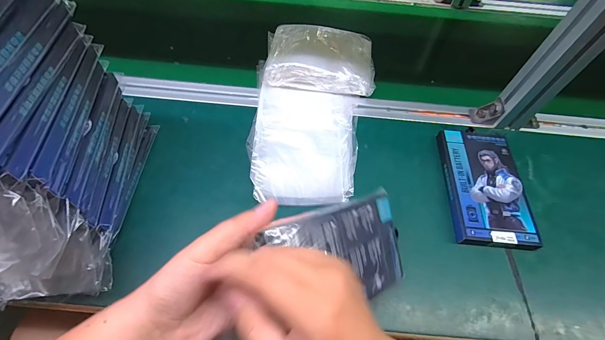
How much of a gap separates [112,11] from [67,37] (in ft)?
1.08

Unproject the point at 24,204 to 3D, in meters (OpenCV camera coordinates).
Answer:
(-0.218, 0.027, 0.230)

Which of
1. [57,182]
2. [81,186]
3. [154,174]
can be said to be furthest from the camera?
[154,174]

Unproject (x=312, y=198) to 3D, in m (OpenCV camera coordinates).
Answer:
(0.013, 0.037, 0.377)

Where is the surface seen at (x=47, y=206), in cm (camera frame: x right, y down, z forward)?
(-21.3, 3.1, 24.5)

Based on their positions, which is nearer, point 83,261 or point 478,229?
point 83,261

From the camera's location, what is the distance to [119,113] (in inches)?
13.92

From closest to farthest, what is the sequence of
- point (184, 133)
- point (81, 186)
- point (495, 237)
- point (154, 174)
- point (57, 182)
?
1. point (57, 182)
2. point (81, 186)
3. point (495, 237)
4. point (154, 174)
5. point (184, 133)

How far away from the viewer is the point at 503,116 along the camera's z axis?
0.44 metres

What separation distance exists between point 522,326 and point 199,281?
1.122ft

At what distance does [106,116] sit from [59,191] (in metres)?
0.10

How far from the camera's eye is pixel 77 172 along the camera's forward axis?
27.9 cm

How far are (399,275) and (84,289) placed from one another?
1.073 feet

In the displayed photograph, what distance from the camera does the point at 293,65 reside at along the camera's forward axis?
1.470ft

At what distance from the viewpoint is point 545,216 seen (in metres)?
0.39

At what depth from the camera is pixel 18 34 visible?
0.742 ft

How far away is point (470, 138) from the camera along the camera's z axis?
16.72 inches

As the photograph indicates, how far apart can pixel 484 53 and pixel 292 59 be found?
1.699 feet

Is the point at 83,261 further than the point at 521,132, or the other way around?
the point at 521,132

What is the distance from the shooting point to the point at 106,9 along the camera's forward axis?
521 mm

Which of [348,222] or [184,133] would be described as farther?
[184,133]

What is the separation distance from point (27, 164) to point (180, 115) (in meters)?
0.23

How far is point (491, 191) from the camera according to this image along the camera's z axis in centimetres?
38.0
